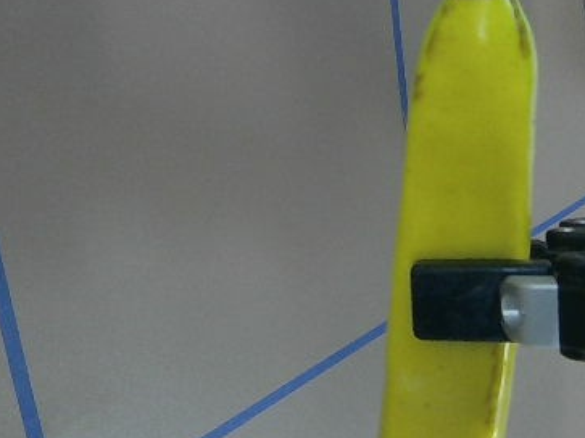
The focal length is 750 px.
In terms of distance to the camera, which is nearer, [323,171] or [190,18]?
[190,18]

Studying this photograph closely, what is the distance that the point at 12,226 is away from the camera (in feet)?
1.446

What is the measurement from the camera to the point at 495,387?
20.9cm

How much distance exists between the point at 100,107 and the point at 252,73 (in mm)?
130

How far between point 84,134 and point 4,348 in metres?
0.137

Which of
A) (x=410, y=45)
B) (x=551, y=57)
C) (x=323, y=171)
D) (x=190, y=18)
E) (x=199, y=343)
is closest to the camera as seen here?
(x=190, y=18)

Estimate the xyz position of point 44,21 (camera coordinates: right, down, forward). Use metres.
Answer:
(-0.149, -0.118, 0.439)

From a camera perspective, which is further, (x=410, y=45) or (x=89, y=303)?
(x=410, y=45)

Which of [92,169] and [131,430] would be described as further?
[131,430]

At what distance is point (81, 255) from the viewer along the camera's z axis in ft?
1.559

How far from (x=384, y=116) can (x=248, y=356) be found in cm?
24.4

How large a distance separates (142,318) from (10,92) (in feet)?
0.576

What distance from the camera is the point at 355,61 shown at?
633mm

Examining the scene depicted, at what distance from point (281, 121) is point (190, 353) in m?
0.188

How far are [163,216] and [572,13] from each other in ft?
2.028

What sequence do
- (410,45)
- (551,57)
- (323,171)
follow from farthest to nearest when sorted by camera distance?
(551,57) > (410,45) > (323,171)

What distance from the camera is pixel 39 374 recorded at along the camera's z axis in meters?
0.465

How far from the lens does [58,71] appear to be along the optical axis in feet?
1.470

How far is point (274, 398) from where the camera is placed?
2.005 feet

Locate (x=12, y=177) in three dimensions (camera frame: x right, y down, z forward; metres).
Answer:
(-0.165, -0.024, 0.437)

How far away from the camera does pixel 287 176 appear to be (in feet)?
1.943

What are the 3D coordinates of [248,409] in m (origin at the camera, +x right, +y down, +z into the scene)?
(-0.034, 0.147, 0.592)

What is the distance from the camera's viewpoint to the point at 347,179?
64.3 cm
